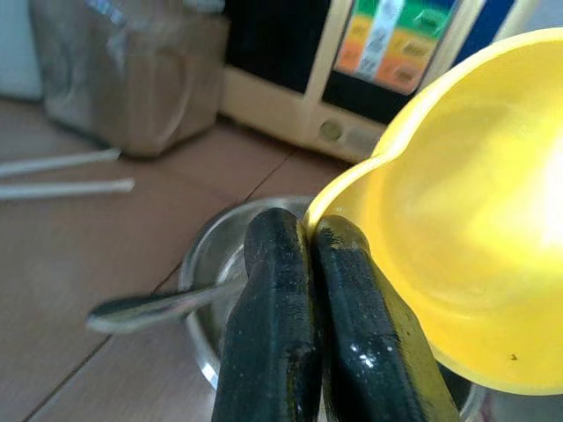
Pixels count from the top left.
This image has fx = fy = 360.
**Question:** Length of the straight line joining the surface at (84, 47) and the surface at (486, 252) in cm? Digits only.
**Answer:** 27.0

**Question:** Check: the surface at (364, 367) nearer than 10 centimeters to camera?
**Answer:** yep

**Question:** Tell me how far it is between the surface at (364, 367) and the surface at (412, 282). Give it in cm. Digits only.
**Answer:** 10.0

